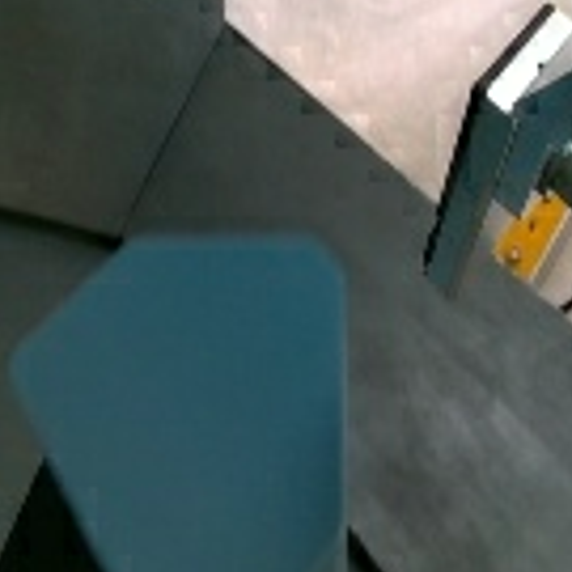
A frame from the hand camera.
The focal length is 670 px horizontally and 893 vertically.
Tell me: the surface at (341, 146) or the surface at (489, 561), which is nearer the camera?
surface at (489, 561)
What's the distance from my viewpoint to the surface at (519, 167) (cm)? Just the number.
10.7
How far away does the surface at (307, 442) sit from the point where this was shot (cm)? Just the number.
11.8
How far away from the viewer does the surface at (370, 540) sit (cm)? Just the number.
38.1
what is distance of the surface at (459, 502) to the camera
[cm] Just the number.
39.5
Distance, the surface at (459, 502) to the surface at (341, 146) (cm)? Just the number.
23.3
